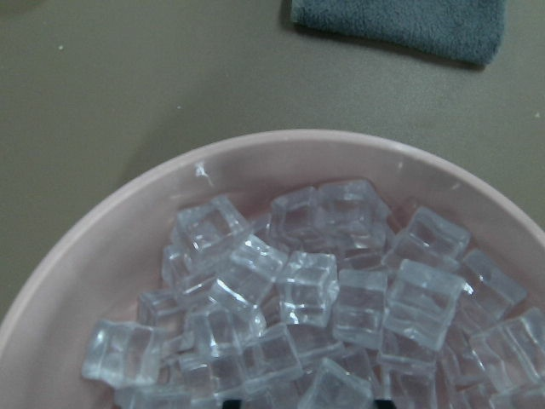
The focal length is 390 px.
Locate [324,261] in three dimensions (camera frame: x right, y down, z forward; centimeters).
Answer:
(2.1, 2.4, 16.4)

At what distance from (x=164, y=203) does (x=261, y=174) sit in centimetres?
3.6

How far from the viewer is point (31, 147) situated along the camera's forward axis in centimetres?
21.8

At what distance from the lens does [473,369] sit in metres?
0.153

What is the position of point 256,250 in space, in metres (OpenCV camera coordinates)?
(-0.007, 0.019, 0.161)

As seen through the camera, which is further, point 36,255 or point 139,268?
point 36,255

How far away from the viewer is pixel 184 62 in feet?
0.746

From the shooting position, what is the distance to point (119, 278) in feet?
0.496

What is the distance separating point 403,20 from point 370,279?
0.153m

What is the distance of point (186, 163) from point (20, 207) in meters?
0.146

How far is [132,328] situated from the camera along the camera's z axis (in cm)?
15.9

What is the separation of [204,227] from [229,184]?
2.2 cm

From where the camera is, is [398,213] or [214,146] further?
[398,213]

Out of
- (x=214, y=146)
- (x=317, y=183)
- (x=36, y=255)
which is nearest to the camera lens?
(x=214, y=146)

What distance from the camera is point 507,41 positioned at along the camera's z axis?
239 millimetres

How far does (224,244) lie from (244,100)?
0.102 m

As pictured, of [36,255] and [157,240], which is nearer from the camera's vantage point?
[157,240]

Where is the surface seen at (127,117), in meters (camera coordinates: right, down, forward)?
(-0.083, -0.049, 0.223)

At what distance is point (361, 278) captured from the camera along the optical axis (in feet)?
0.533

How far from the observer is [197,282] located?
160 mm

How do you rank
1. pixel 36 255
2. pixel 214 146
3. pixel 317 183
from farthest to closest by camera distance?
pixel 36 255, pixel 317 183, pixel 214 146

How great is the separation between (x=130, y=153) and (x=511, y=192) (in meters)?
0.221

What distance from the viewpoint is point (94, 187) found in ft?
0.715
